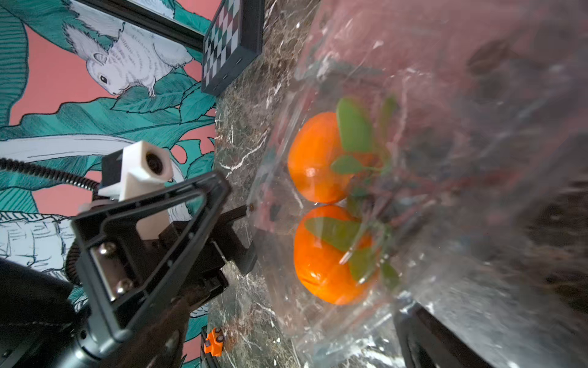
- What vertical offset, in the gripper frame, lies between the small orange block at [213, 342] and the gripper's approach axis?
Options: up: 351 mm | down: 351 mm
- down: 351 mm
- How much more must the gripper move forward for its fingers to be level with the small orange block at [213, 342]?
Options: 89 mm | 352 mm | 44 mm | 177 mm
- 177 mm
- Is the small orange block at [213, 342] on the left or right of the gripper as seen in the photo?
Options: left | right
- left
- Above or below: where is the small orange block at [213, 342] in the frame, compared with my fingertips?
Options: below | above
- below
